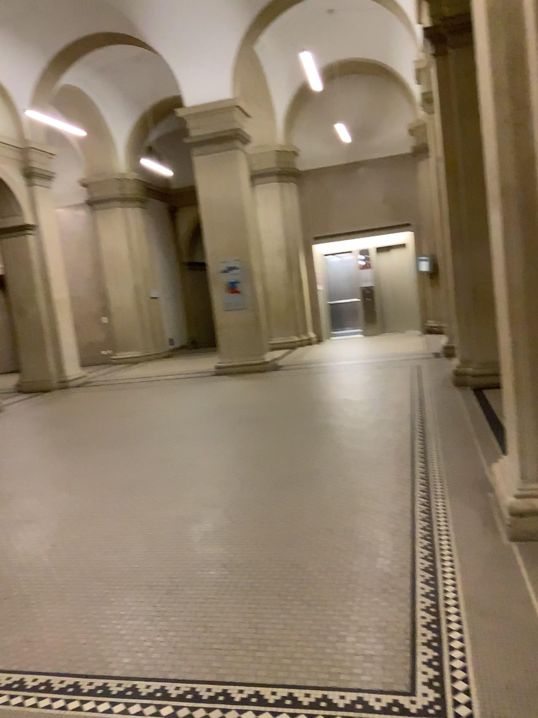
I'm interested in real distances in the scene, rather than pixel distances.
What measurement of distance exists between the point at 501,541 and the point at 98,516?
2601 mm

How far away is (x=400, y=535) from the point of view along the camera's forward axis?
10.8 ft

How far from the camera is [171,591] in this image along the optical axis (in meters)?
2.97

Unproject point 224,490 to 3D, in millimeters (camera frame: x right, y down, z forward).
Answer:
(-321, 1030, 4395)

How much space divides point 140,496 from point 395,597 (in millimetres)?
2324

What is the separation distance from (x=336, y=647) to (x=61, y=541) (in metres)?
2.08

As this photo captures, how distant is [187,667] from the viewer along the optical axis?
2.34 meters

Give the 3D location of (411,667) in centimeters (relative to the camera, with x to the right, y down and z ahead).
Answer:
(53, 117, 220)

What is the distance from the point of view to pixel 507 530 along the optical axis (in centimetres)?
323

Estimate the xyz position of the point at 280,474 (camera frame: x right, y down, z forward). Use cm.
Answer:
(10, 96, 464)

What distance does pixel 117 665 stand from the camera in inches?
94.9

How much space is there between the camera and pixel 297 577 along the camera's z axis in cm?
297

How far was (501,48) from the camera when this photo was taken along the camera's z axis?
3.00 metres

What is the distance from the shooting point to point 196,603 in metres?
2.83

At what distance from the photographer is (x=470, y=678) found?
6.91ft
